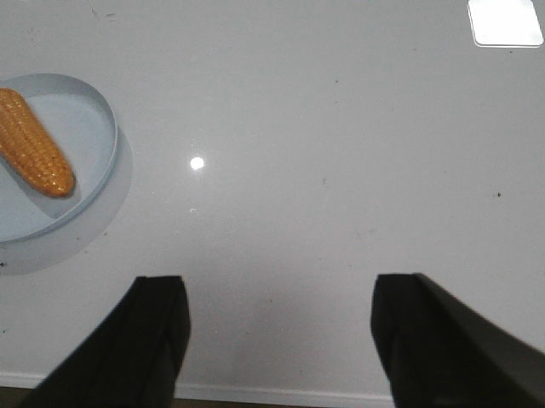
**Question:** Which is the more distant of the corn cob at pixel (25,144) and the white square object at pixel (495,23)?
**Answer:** the white square object

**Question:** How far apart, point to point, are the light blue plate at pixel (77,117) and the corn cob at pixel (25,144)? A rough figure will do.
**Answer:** roughly 7 cm

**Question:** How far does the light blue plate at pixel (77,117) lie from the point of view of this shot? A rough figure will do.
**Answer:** roughly 43 cm

